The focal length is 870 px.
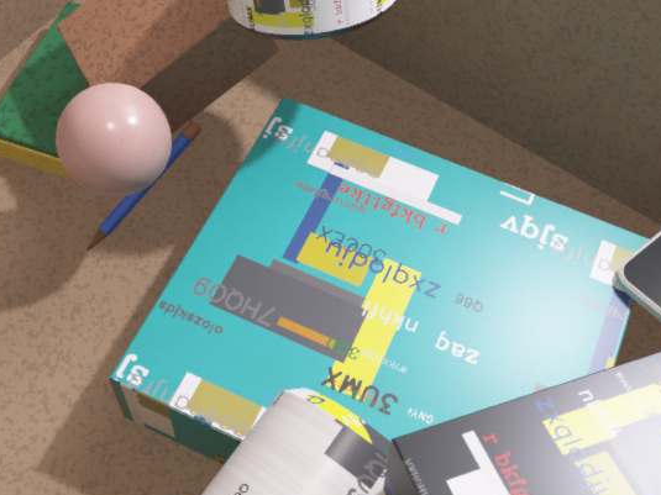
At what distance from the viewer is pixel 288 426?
325 millimetres

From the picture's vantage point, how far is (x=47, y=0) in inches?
22.31

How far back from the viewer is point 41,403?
0.45 m

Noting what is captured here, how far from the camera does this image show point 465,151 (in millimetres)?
548

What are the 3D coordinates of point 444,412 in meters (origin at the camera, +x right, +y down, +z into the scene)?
(0.052, 0.076, 0.402)

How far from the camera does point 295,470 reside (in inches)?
12.31

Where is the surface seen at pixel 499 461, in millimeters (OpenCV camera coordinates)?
(55, 69, 283)

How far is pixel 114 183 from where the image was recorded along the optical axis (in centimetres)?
41.8

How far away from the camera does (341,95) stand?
1.850ft

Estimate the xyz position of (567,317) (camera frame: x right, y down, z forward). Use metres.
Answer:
(0.117, 0.035, 0.432)

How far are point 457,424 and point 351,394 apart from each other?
0.383ft

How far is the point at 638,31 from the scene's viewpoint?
0.44 meters

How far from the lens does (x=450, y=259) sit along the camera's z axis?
0.44 metres
